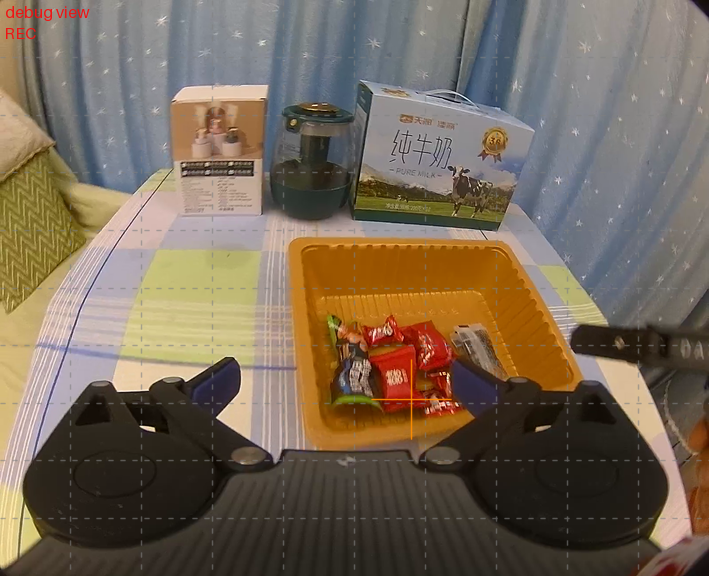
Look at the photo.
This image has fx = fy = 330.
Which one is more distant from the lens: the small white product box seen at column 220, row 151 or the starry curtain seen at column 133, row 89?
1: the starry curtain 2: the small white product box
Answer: 1
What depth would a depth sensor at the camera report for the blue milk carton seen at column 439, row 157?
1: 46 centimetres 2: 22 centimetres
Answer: 1
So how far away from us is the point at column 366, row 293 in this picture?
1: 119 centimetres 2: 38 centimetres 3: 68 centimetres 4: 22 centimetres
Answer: 2
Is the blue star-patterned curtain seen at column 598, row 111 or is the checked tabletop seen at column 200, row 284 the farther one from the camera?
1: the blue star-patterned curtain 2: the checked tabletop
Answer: 1
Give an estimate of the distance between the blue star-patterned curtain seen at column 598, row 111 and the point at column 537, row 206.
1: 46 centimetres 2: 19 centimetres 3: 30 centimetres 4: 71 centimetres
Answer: 3
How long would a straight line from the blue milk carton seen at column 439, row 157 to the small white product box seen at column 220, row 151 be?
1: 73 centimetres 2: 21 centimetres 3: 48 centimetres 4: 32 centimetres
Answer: 4
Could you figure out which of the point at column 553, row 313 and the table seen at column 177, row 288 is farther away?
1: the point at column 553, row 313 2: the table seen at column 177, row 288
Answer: 1
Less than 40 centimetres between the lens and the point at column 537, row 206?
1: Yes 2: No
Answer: 2
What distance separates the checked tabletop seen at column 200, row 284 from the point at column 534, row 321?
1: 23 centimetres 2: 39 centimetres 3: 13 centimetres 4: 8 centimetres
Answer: 2
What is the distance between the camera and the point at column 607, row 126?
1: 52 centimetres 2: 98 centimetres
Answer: 1
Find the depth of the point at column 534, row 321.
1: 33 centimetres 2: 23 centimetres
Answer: 1
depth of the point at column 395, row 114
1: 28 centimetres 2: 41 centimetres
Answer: 2
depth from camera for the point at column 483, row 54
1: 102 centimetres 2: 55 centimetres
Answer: 2
